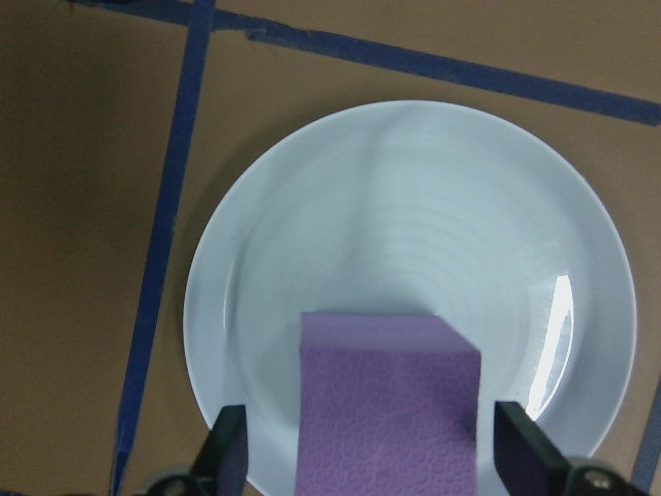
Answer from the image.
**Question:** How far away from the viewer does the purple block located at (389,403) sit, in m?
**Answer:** 0.160 m

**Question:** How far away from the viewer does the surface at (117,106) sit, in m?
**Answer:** 0.217 m

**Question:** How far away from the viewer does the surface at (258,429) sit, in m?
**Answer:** 0.220 m

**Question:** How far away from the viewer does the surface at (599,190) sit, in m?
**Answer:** 0.214 m

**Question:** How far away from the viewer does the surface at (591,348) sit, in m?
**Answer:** 0.215 m

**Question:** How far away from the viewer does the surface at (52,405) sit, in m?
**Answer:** 0.230 m

